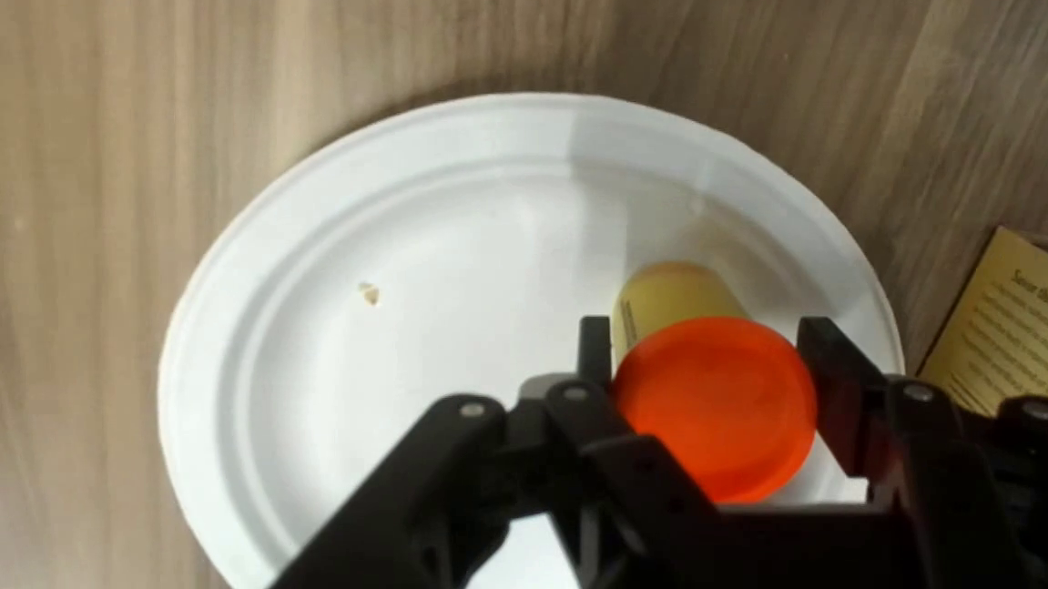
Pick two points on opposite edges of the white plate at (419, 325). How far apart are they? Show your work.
Actual size ≈ 18.7 cm
Opposite edges: (159, 408), (808, 190)
Apparent size = √((808 - 159)² + (408 - 190)²) = 685 px
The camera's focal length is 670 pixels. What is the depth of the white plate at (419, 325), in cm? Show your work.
Distance = focal length · actual size / apparent size = 670 · 18.7 / 685 = 18.3 cm
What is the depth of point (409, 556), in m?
0.085
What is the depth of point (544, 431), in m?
0.121
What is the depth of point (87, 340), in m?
0.203
